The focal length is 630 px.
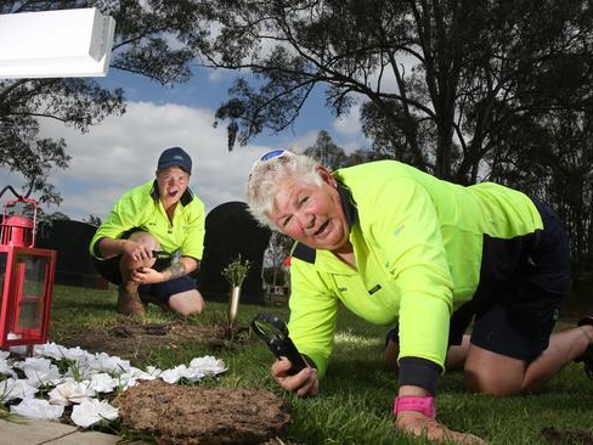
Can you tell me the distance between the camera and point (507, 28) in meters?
15.1

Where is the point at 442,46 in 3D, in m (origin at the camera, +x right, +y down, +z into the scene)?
(3.58, -4.30, 15.63)

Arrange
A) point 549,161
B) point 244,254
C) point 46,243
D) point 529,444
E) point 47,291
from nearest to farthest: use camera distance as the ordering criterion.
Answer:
point 529,444 → point 47,291 → point 244,254 → point 46,243 → point 549,161

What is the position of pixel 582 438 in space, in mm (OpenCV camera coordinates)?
(1073, 809, 2412)

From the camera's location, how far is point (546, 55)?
15.8 m

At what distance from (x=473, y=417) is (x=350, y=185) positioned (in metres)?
1.12

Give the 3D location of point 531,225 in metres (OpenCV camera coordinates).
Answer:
(1.15, 0.01, 3.14)

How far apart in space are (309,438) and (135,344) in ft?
8.46

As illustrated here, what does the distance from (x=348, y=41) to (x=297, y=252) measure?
47.7 ft

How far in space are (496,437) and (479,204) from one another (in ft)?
3.52

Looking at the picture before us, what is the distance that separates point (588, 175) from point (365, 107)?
714 centimetres

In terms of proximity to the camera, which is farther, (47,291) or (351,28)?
(351,28)

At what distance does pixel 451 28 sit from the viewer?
15.4 metres

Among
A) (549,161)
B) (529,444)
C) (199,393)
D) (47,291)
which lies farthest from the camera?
(549,161)

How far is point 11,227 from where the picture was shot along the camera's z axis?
2634 millimetres

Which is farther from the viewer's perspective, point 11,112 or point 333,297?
point 11,112

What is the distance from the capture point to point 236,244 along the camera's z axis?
1209 cm

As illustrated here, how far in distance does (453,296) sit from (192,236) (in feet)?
13.1

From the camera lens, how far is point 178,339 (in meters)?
4.70

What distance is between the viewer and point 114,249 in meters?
5.91

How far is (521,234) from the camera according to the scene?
309cm

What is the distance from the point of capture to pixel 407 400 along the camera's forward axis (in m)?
2.04

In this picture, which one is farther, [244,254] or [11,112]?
[11,112]
